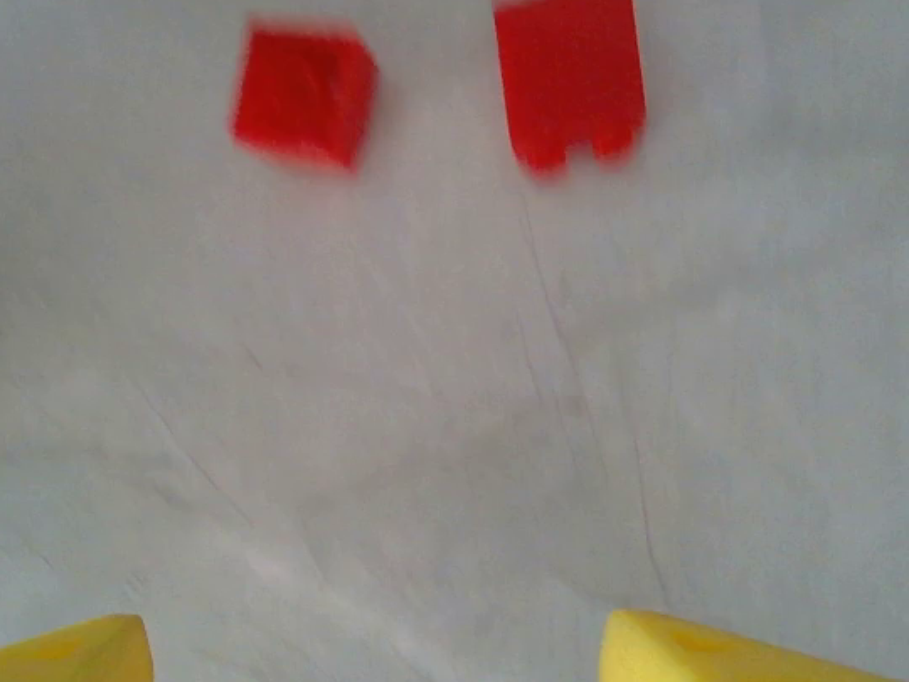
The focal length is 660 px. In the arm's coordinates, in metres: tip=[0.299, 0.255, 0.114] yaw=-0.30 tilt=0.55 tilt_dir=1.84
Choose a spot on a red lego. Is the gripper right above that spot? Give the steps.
Red lego: at (566, 46)
Going straight down, the gripper lands at: (483, 521)
Offset right in the picture ~ 0.026 m
Offset up in the picture ~ 0.119 m
Picture right, in the arm's axes = (cos(yaw), sin(yaw)) = (cos(-0.30), sin(-0.30)) = (0.955, -0.296)
Picture up, in the arm's axes = (-sin(yaw), cos(yaw)) = (0.296, 0.955)
Move = offset right * picture right + offset up * picture up = 0.026 * (0.955, -0.296) + 0.119 * (0.296, 0.955) = (0.060, 0.106) m
Target = tip + move = (0.299, 0.255) + (0.060, 0.106) = (0.359, 0.361) m
Distance to move = sqrt(0.060**2 + 0.106**2) = 0.122 m
Lined up (within 0.02 m)? 0.122 >= 0.02, so no
